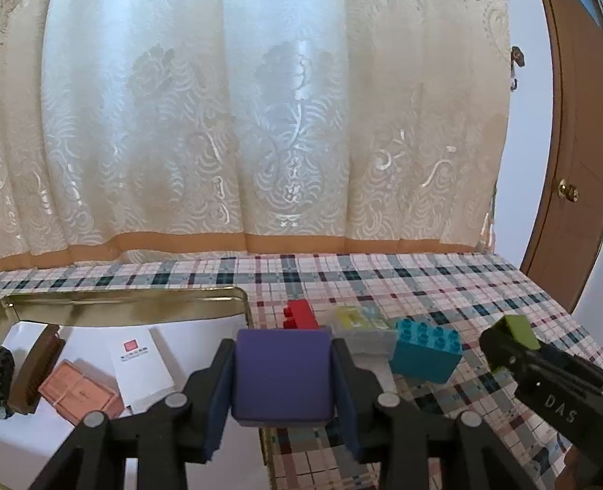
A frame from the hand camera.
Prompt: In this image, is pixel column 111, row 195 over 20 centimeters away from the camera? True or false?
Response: true

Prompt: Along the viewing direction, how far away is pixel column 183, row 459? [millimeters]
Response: Close to 55 millimeters.

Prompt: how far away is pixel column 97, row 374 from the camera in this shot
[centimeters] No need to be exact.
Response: It's 17 centimeters away.

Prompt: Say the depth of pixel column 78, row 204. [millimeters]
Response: 298 millimeters.

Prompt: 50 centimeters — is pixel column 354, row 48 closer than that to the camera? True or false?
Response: true

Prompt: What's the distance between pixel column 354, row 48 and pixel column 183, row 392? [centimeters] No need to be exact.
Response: My estimate is 42 centimeters.

